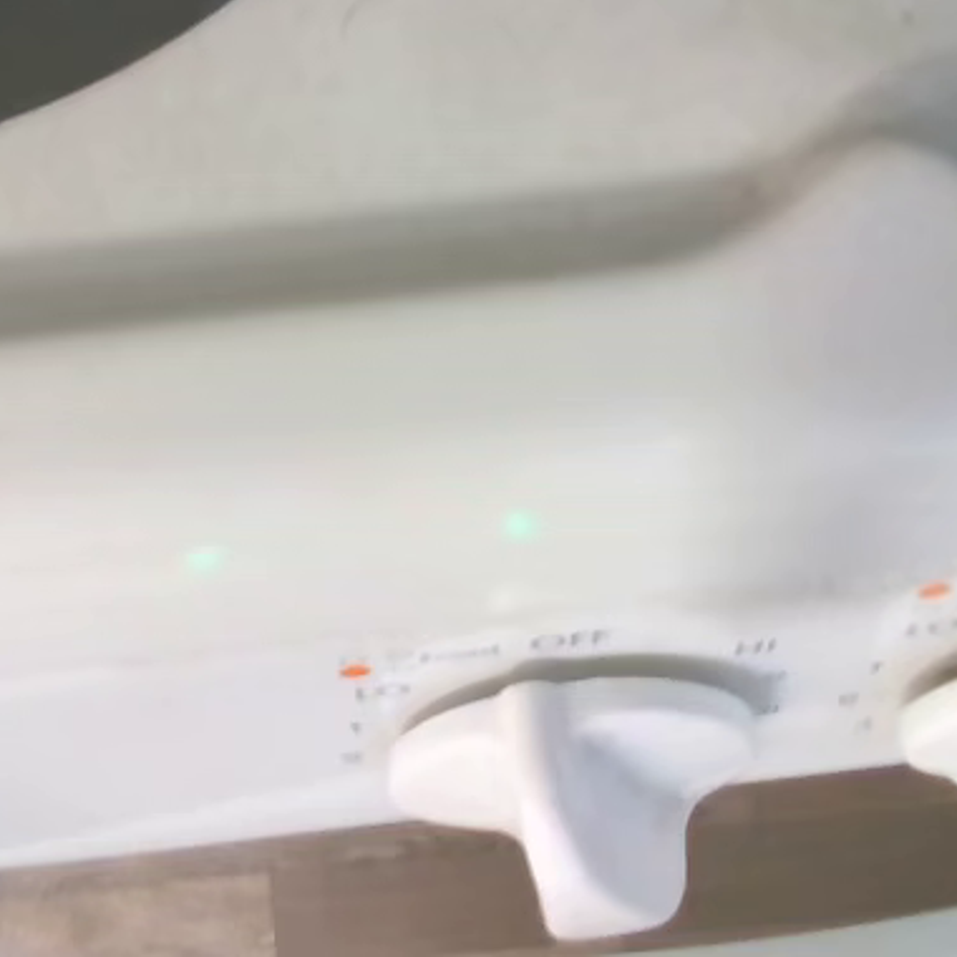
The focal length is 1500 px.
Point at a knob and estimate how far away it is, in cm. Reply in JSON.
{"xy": [593, 769], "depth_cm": 18.7}
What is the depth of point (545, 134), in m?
0.163
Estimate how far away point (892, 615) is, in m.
0.185
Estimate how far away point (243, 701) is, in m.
0.188
